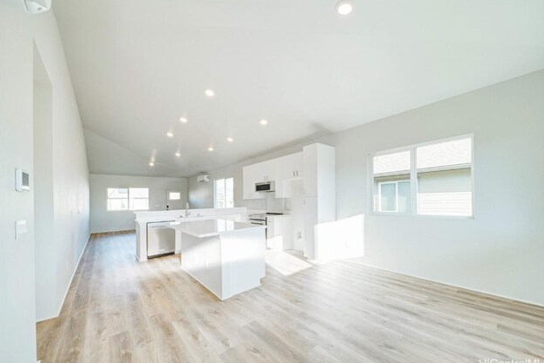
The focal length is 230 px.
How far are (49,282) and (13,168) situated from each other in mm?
1821

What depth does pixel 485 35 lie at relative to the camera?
7.50ft

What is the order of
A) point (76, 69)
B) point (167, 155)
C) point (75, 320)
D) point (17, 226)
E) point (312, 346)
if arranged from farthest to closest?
point (167, 155)
point (76, 69)
point (75, 320)
point (312, 346)
point (17, 226)

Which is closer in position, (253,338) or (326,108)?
(253,338)

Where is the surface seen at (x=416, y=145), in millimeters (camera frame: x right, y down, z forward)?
(2293, -568, 3596)

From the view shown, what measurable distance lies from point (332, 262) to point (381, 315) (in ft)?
6.22

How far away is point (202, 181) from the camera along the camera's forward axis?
1018 centimetres

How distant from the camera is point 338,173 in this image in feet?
15.2

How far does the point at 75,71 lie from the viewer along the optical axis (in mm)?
3720

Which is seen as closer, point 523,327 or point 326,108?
point 523,327

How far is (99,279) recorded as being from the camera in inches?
143

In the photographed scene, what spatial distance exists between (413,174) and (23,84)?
4475 mm

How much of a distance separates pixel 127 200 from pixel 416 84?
1105 centimetres

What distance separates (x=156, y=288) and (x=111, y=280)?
99 centimetres

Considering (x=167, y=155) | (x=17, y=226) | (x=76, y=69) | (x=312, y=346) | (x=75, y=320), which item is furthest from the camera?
(x=167, y=155)

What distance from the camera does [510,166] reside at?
9.01 feet

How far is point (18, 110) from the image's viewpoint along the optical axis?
55.1 inches

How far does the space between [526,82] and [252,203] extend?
6202mm

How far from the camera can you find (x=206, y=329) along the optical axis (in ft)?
7.21

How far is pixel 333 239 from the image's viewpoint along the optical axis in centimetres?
455

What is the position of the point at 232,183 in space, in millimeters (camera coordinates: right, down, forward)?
(-1478, 84, 8456)

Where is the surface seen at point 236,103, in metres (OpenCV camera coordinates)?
(-0.66, -1.45, 4.25)

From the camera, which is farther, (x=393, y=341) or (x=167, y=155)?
(x=167, y=155)
